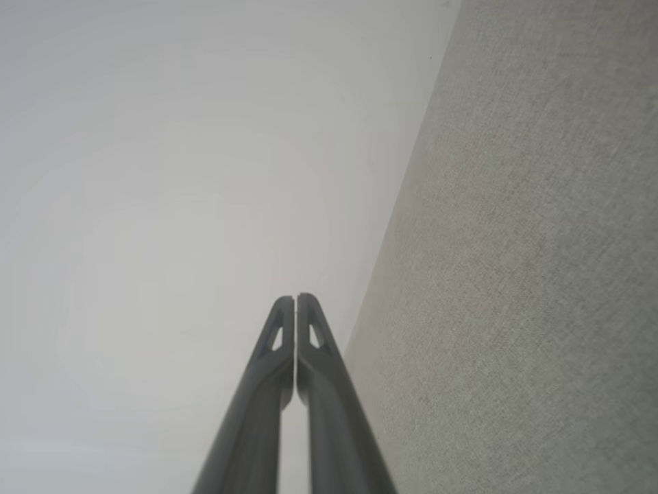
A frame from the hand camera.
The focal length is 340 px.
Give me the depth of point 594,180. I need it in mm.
163 mm.

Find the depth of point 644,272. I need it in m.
0.140 m.

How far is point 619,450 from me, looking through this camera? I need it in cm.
14.2 cm.

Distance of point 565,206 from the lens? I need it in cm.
17.7 cm.

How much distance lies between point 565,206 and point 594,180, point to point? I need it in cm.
1.7 cm.

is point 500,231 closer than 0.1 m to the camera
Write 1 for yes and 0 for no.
0

